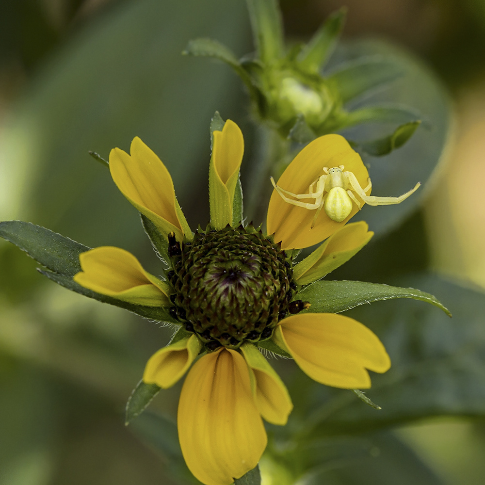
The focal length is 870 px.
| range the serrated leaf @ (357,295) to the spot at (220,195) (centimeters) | 1.9 |
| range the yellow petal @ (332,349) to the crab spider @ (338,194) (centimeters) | 1.7 |
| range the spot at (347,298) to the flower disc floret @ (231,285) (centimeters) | 1.3 |
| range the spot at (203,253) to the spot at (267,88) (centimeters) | 3.3 |
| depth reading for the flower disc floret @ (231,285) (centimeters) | 9.7 |
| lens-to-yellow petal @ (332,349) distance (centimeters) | 9.0 |
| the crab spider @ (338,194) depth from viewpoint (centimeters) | 9.5 |
